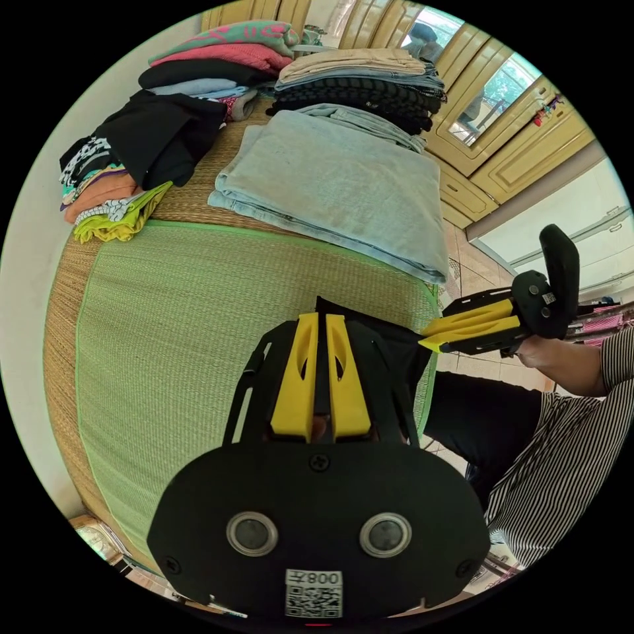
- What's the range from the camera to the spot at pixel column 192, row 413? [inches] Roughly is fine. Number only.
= 11
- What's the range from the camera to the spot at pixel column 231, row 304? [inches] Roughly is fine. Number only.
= 12
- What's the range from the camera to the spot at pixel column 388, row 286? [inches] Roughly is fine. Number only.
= 14
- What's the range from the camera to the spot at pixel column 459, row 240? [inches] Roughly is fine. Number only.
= 54
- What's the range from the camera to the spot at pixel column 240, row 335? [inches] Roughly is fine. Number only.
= 12
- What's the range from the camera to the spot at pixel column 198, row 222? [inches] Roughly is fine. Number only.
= 13
